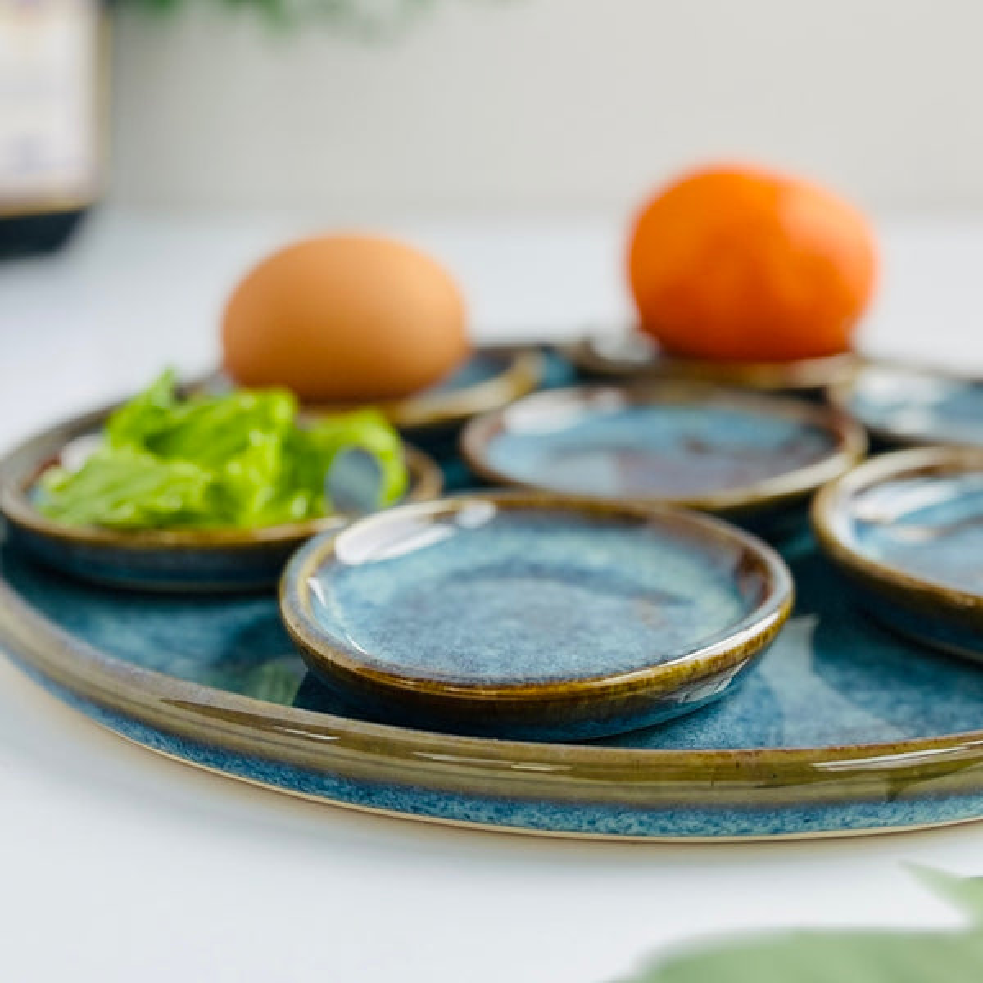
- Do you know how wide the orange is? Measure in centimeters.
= 6.3
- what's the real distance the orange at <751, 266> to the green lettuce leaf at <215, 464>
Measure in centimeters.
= 16.8
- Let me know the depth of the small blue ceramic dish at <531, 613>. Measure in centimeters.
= 42.7
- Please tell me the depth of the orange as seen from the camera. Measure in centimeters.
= 57.3
